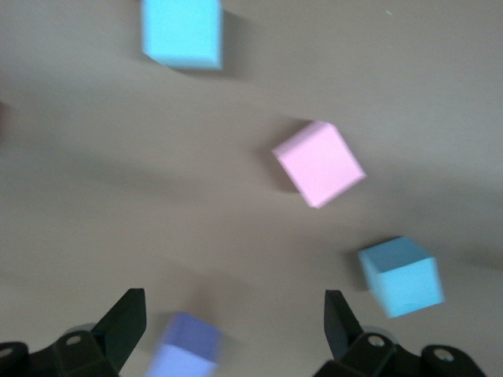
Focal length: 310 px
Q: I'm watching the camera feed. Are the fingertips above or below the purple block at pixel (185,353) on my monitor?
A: above
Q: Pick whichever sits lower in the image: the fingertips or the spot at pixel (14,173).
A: the fingertips
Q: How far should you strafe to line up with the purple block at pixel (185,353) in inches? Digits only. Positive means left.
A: 2.7
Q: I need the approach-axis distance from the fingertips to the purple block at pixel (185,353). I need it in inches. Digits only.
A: 6.8
